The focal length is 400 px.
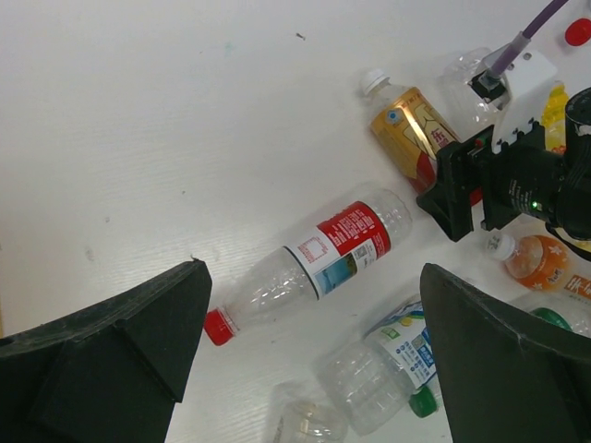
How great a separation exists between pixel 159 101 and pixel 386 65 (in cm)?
26.7

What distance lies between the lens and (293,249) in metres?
0.376

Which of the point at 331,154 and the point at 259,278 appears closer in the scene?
the point at 259,278

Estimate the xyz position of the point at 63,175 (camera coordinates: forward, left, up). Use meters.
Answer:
(0.400, 0.222, 0.044)

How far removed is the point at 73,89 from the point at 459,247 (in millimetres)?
450

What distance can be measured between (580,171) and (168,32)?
1.351 ft

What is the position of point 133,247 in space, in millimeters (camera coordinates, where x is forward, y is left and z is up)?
(402, 157, -26)

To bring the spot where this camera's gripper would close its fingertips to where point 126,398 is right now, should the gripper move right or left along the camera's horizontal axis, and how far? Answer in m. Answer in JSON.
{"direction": "left", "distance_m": 0.045}

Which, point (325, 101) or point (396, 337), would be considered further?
point (325, 101)

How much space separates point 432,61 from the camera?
1.630ft

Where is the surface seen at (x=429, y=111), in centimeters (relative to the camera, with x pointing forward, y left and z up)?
(41.4, -14.2, 11.7)

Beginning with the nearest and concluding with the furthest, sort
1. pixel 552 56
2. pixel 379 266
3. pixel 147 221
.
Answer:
1. pixel 147 221
2. pixel 379 266
3. pixel 552 56

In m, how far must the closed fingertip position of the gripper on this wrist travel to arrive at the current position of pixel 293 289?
0.224

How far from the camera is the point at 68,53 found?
418 millimetres

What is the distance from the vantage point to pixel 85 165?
0.405 m

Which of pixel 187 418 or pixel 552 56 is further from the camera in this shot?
pixel 552 56

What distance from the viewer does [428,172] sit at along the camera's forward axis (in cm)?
41.0

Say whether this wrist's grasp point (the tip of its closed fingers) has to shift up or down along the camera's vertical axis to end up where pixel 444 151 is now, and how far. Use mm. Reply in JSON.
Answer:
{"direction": "up", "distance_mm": 77}

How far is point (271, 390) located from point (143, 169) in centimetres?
25.8

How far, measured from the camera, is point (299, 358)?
414mm

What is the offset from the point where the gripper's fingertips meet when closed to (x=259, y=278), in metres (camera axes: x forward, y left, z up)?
(0.226, 0.039, -0.035)

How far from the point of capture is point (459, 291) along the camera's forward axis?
0.105 meters

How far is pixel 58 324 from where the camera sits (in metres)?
0.091

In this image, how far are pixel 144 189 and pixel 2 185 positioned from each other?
0.123 metres

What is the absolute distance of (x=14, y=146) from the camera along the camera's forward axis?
15.60 inches

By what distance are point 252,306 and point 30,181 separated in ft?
0.790

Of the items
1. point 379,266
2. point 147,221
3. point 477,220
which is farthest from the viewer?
point 379,266
